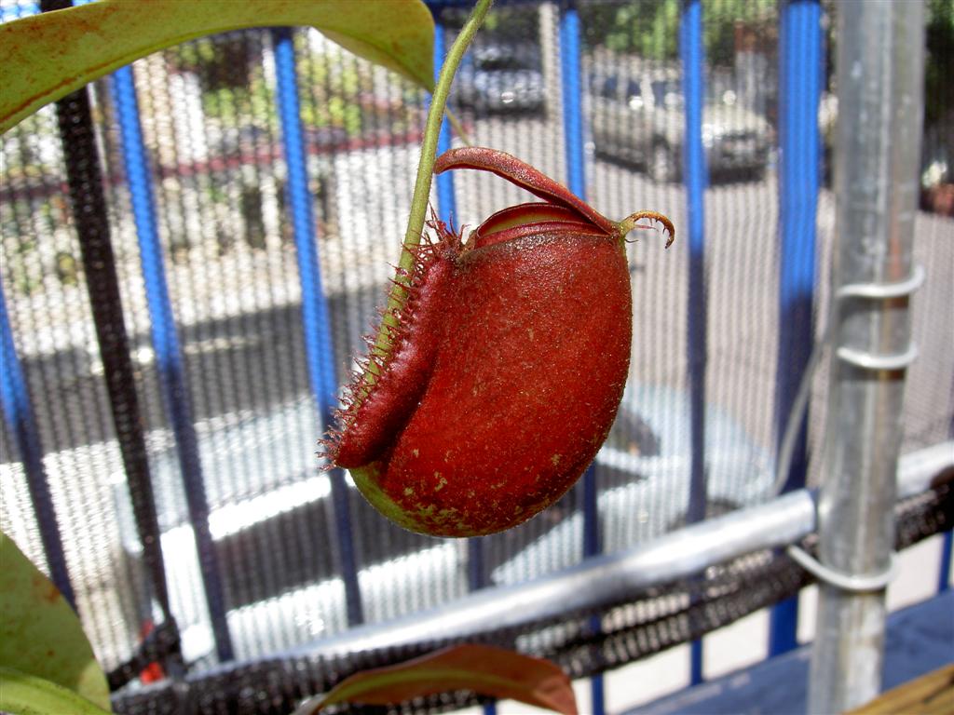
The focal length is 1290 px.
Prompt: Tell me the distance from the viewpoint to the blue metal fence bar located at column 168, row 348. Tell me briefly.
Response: Roughly 86.2 cm.

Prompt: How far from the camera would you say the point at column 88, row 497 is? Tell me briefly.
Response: Maybe 86.2 cm.

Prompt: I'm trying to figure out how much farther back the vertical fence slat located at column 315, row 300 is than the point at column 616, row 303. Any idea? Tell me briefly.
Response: Looks like 36.7 cm.

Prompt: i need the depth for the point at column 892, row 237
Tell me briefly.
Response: Looks like 86.2 cm.

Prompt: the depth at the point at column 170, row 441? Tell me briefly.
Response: The depth is 88.1 cm.

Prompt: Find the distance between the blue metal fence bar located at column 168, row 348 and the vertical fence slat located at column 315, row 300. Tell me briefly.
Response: Roughly 10.8 cm.

